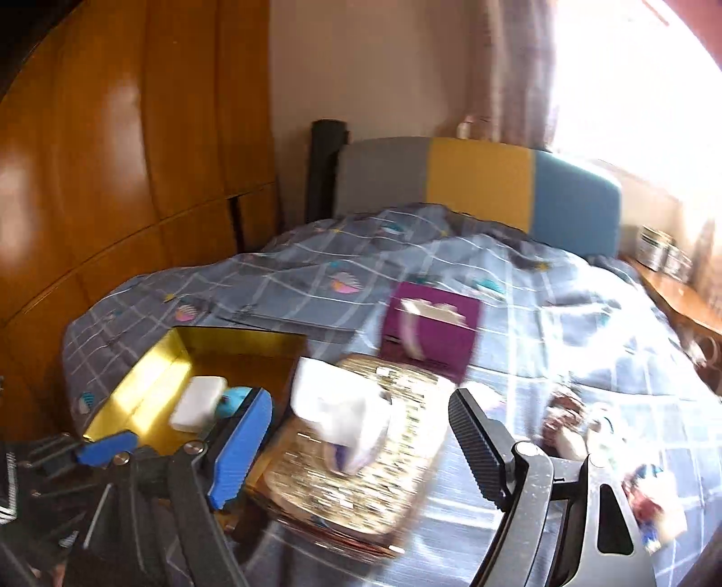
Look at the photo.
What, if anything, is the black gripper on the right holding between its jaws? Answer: Nothing, its jaws are empty
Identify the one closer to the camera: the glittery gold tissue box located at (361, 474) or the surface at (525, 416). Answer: The glittery gold tissue box located at (361, 474).
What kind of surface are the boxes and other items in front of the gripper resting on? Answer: They are on a bed with a blue-grey checked cover.
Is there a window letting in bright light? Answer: Yes, at the upper right
